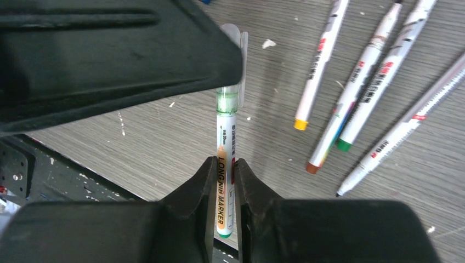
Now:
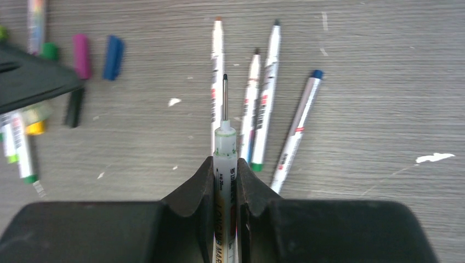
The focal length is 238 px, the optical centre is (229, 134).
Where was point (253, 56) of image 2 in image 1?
[392, 5]
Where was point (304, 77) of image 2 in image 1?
[455, 49]
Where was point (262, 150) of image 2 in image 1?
[358, 129]
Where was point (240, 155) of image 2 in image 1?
[329, 127]
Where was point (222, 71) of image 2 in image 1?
[341, 18]
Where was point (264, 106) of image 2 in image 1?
[381, 76]
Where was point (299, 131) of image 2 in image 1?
[416, 119]
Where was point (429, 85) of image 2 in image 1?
out of view
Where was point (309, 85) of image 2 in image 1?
[460, 62]
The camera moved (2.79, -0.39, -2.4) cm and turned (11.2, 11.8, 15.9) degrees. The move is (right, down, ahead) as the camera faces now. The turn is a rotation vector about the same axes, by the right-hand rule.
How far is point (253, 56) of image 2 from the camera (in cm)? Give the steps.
In image 1: (392, 5)
Lens distortion: small
Corrected for the turn = (392, 5) rotated by (-11.2, -11.8, -15.9) degrees = (291, 42)
Shift in x = 291 - 253 = 38 px
Pixels from centre = 291 - 229 = 62 px
Depth = (focal length × move right - pixels from centre × move ahead) / shift = (238 × 2.79 - 62 × (-2.4)) / 38 = (664.02 - (-148.8)) / 38 = 812.82 / 38 = 21.4 cm
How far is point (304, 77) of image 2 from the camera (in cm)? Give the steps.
In image 1: (455, 49)
Lens distortion: small
Corrected for the turn = (455, 49) rotated by (-11.2, -11.8, -15.9) degrees = (348, 65)
Shift in x = 348 - 304 = 44 px
Pixels from centre = 348 - 229 = 119 px
Depth = (focal length × move right - pixels from centre × move ahead) / shift = (238 × 2.79 - 119 × (-2.4)) / 44 = (664.02 - (-285.6)) / 44 = 949.62 / 44 = 21.6 cm
